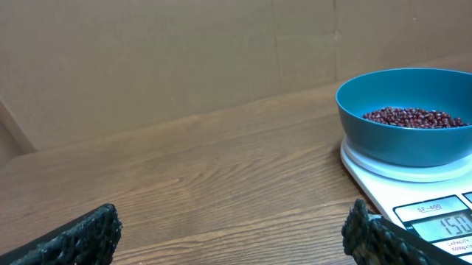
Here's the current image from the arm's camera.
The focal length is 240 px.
Does the display near [451, 225] sit on the left-hand side of the gripper in this picture? Reply YES or NO.
Answer:
NO
How far in front of the end effector tip, along its axis, is the round blue bowl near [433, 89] in cm?
Answer:
25.4
Do I correct left or right to get aligned with the round blue bowl?
Answer:
right
How far forward is the white kitchen scale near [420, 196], measured from the fingertips along where the gripper points in cm?
Answer:
13.0
